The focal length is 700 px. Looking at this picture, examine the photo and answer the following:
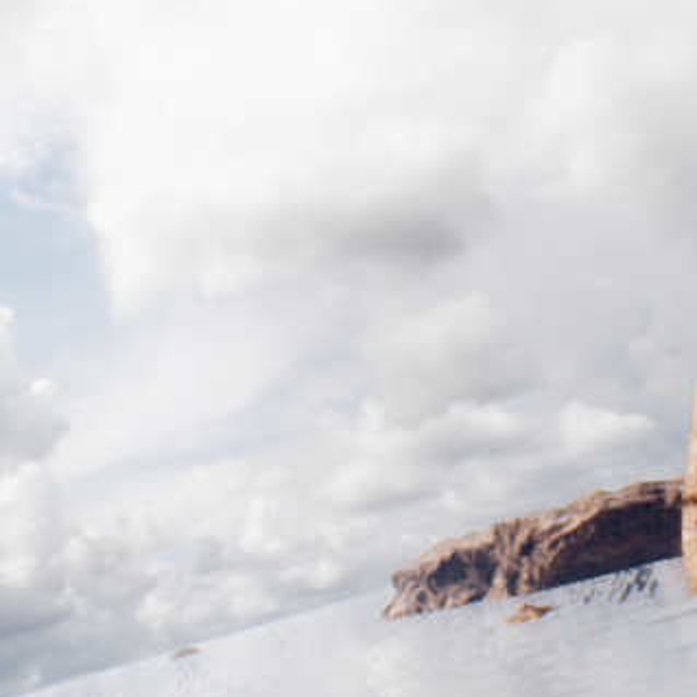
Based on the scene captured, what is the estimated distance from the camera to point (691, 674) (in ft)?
198

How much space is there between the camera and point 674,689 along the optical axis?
5721 cm

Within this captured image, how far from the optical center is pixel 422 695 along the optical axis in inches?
3145

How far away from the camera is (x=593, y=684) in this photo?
65.0m
